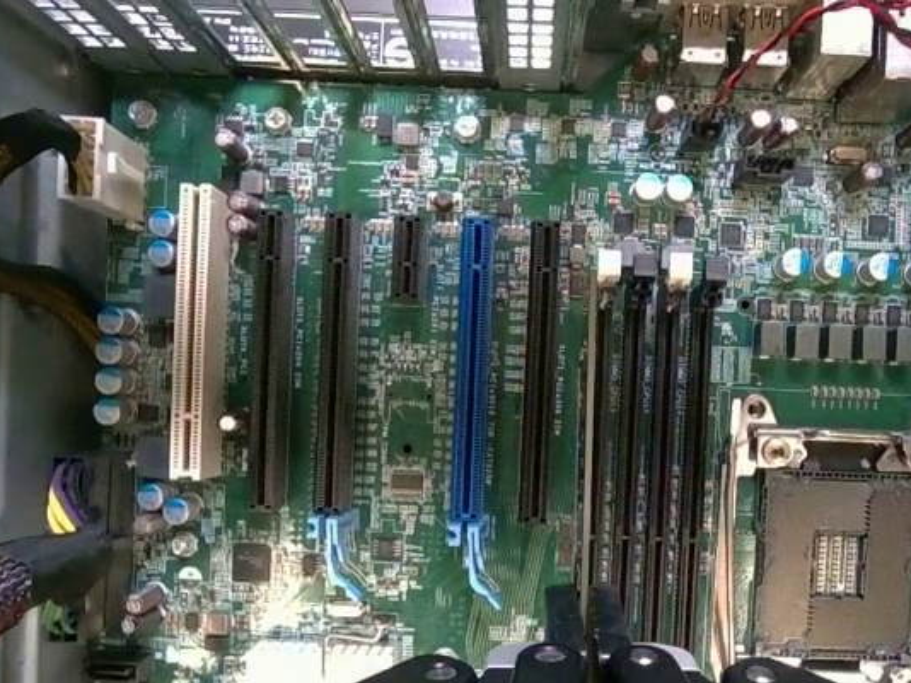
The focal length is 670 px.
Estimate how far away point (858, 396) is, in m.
0.207
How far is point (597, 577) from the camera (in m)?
0.205
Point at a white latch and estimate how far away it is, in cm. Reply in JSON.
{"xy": [608, 263], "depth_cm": 18.7}
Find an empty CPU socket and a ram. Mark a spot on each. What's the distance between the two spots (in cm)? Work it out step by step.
Empty CPU socket: pixel (838, 555), depth ≈ 20.7 cm
Ram: pixel (594, 446), depth ≈ 20.4 cm
Gap in the image plane ≈ 8.4 cm
Depth gap = 20.7 - 20.4 = 0.3 cm
Distance = √(gap in the image plane² + depth gap²) = √(8.4² + 0.3²) = 8.4 cm
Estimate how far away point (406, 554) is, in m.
0.207
